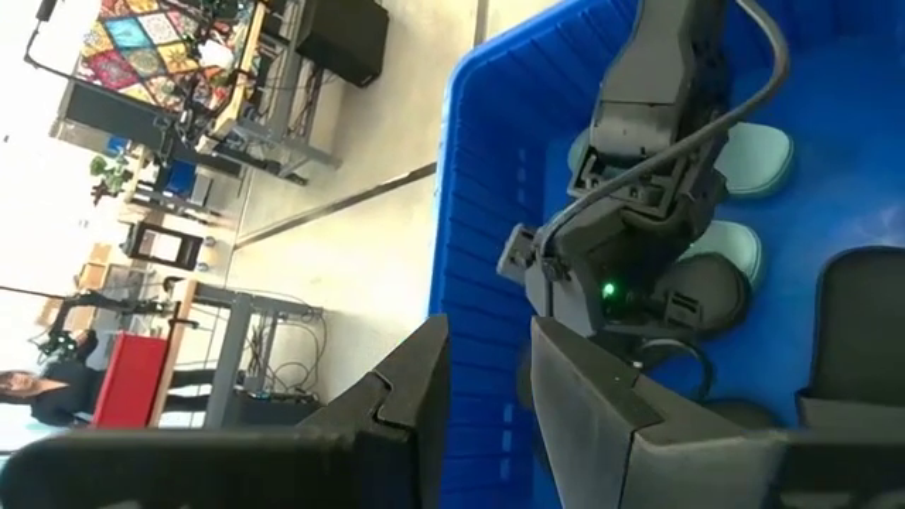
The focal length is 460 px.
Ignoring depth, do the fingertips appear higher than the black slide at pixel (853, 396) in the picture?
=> yes
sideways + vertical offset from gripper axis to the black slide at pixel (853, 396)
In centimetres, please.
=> 32.5 cm right; 18.5 cm down
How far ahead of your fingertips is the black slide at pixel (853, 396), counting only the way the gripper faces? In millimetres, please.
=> 225 mm
